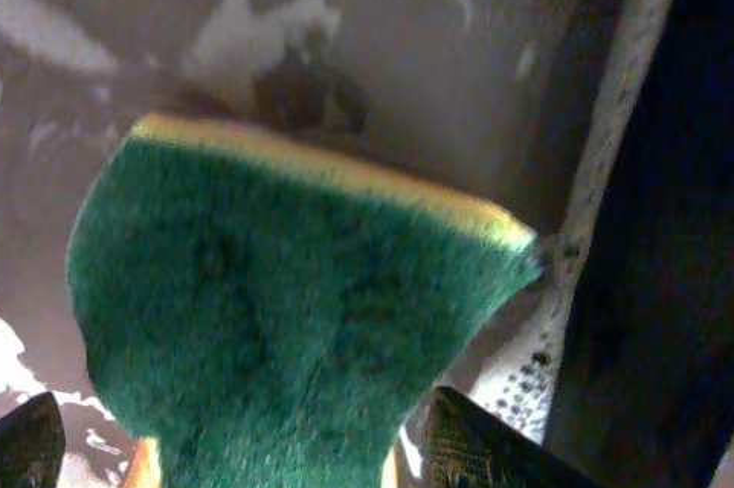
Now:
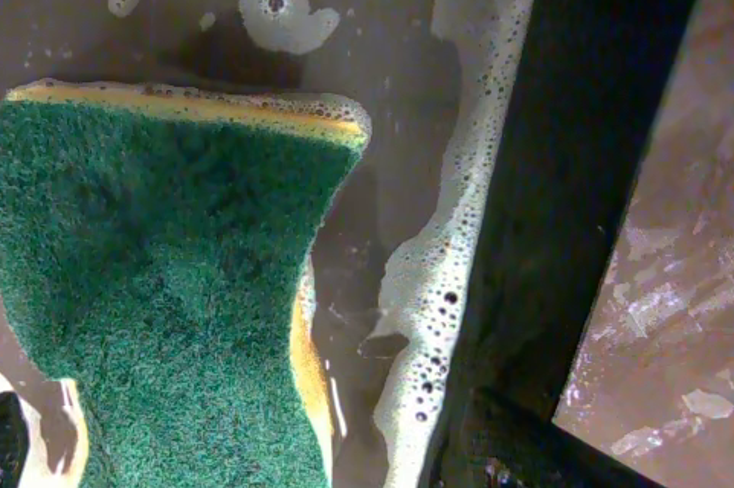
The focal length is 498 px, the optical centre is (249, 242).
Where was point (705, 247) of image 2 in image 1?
out of view
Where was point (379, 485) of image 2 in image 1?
out of view
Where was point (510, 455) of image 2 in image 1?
on the gripper
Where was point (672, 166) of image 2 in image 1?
out of view
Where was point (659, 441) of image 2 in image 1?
out of view
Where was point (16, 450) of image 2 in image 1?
on the gripper
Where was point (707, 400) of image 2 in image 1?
out of view
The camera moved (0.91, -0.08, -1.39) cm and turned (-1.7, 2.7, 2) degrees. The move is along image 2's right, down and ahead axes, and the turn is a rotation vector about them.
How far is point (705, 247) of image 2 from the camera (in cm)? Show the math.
Same point in image 1: out of view, so can't triangulate
Depth ≈ 12.7 cm
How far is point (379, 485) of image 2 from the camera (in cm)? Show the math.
Same point in image 1: out of view, so can't triangulate
Depth ≈ 13.8 cm
